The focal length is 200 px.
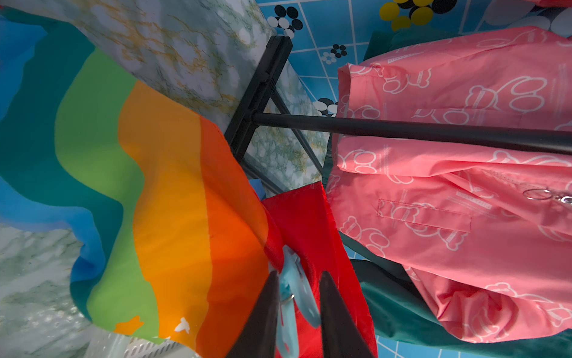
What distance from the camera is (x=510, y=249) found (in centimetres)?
21.8

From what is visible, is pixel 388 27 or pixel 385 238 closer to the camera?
pixel 385 238

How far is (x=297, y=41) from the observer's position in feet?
1.466

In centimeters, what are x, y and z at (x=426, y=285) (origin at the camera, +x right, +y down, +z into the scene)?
(19.6, 13.8, 28.0)

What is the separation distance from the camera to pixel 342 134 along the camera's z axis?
290 millimetres

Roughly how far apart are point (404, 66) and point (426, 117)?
0.070 m

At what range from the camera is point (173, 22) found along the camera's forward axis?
10.28 inches

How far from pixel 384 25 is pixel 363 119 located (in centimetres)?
20.7

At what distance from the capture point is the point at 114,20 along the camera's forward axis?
215 mm

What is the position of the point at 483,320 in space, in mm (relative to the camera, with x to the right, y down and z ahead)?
(234, 157, 238)

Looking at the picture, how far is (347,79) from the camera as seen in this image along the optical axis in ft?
0.956

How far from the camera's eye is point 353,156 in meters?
0.244

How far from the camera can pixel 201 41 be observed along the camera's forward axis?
298 mm

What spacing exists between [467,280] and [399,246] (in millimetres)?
75

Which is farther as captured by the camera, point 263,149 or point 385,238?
point 263,149

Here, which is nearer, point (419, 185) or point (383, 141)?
point (383, 141)

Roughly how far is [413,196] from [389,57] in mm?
177
